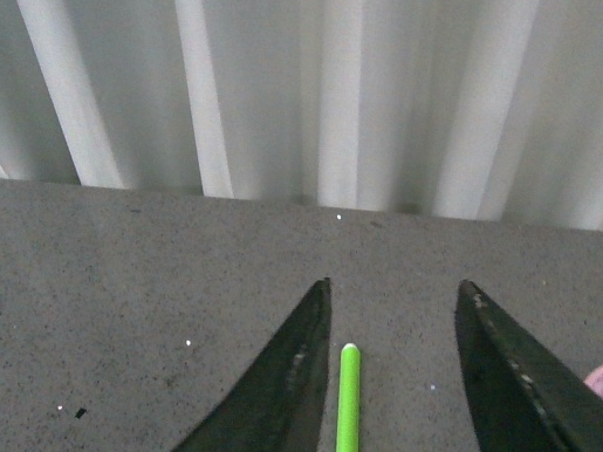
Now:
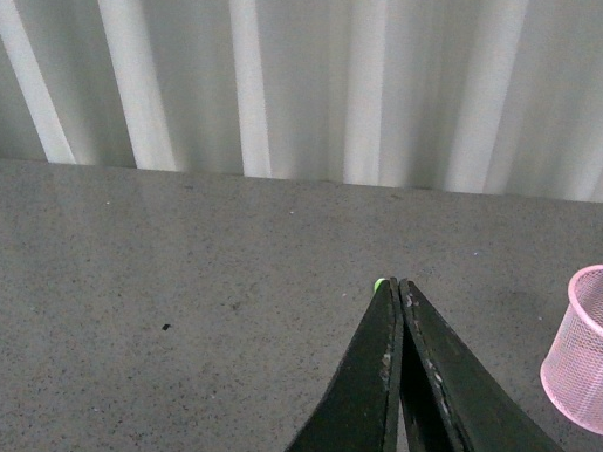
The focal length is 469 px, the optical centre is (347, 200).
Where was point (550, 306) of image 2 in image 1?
hidden
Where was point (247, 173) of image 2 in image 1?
[206, 193]
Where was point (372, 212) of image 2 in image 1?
[347, 246]
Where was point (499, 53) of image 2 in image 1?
[500, 63]
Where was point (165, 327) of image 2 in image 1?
[78, 412]
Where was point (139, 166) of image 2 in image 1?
[83, 183]
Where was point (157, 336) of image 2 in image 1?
[65, 427]
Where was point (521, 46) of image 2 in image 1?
[527, 55]
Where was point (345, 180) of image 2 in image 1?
[319, 203]
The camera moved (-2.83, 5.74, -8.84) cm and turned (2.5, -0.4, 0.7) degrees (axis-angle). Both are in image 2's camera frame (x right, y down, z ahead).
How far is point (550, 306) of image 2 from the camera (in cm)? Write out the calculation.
In image 1: hidden, so can't triangulate
Estimated depth ≈ 46.8 cm
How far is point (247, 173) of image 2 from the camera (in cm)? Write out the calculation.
In image 1: (206, 193)
Lens distortion: small
Without the rotation = (206, 193) rotated by (-2.5, 0.4, -0.7) degrees = (210, 215)
Parallax in y = 215 - 173 = 42 px
Pixels from centre = 215 - 200 = 15 px
Depth = (focal length × move down - pixels from centre × move ahead) / parallax = (469 × 5.74 - 15 × (-8.84)) / 42 = (2692.06 - (-132.6)) / 42 = 2824.66 / 42 = 67.3 cm
